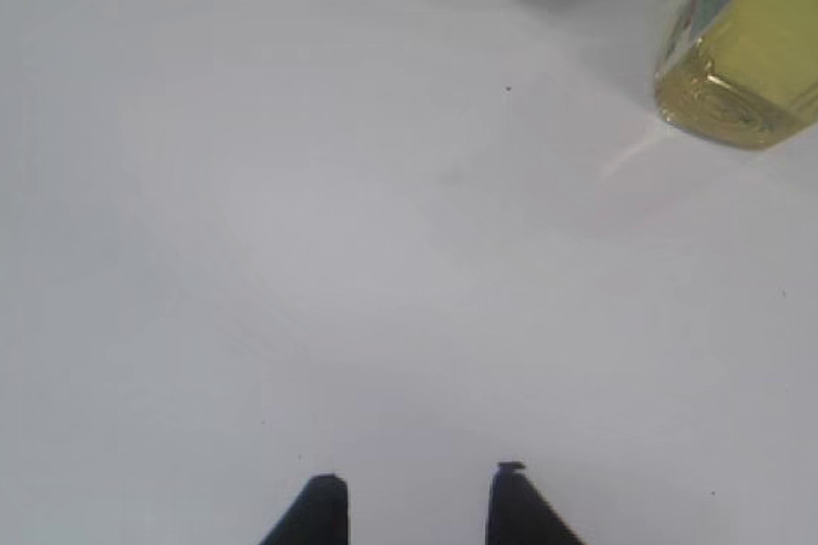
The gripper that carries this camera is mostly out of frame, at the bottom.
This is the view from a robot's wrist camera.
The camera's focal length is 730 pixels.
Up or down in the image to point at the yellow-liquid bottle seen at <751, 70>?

up

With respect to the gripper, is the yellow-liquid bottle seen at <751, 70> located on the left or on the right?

right

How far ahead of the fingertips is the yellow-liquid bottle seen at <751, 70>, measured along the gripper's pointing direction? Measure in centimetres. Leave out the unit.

17.2

